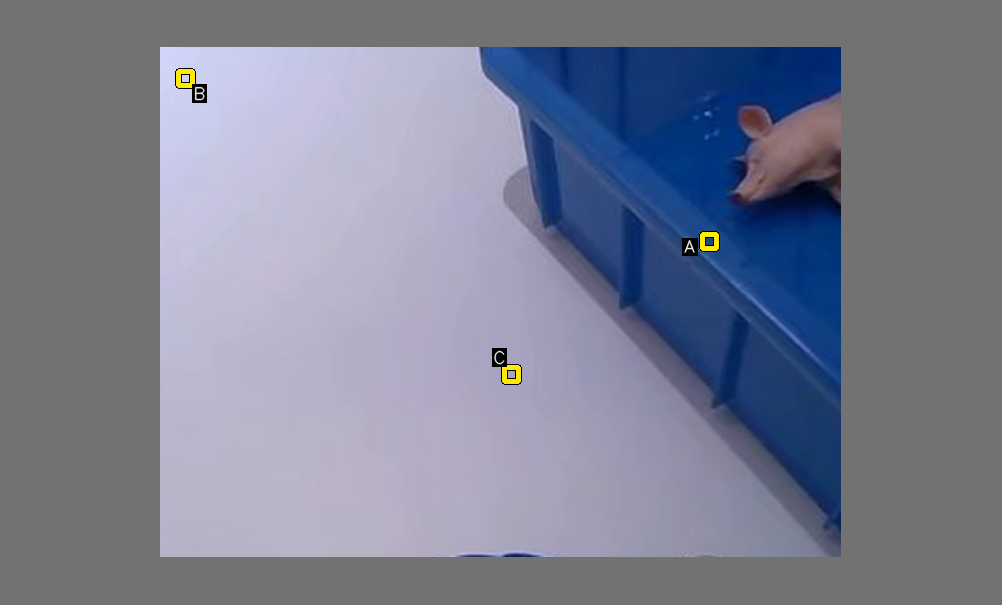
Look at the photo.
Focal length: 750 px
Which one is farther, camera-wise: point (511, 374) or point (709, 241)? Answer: Point (511, 374).
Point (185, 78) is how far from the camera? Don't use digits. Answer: Thirty-six centimetres.
